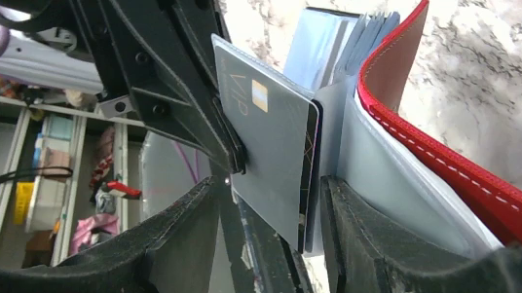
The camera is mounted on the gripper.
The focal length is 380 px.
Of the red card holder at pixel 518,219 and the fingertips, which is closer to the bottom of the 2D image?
the red card holder at pixel 518,219
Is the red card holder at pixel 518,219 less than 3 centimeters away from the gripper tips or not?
nope
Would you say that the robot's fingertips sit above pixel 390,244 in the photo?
yep
